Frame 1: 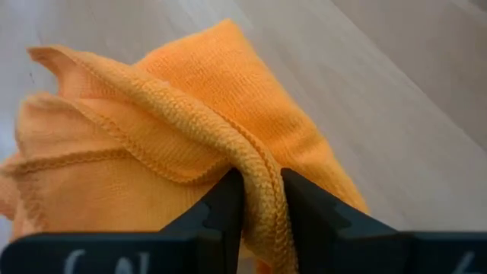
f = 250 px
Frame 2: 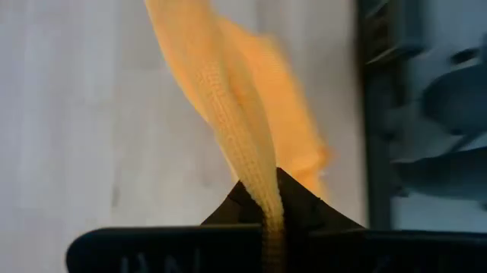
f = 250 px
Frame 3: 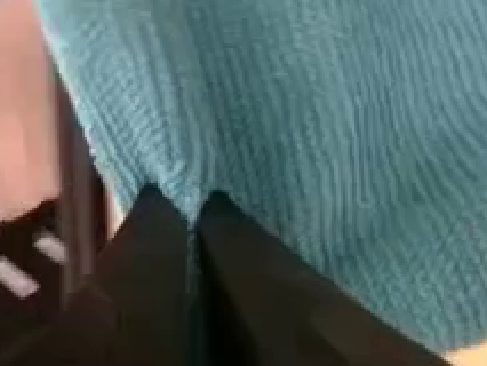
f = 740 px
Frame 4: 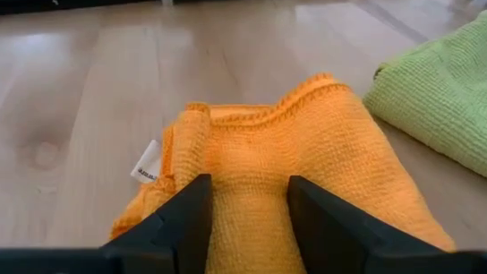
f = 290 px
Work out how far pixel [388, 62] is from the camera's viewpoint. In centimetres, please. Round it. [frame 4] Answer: around 17 centimetres
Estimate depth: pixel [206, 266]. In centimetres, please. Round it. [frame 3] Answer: around 9 centimetres
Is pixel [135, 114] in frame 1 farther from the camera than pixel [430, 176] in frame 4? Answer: no
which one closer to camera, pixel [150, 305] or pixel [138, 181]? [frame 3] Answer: pixel [150, 305]
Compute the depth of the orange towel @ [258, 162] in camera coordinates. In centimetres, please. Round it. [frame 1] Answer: around 9 centimetres
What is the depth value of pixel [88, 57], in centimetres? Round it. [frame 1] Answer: around 12 centimetres
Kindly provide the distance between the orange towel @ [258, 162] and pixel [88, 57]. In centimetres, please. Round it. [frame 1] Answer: around 10 centimetres
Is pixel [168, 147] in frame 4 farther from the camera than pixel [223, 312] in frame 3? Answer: yes
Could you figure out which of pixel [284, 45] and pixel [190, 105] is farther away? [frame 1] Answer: pixel [284, 45]
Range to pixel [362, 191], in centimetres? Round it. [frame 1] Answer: around 11 centimetres
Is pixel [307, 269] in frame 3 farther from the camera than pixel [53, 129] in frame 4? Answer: no
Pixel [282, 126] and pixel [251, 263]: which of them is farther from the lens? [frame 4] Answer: pixel [282, 126]
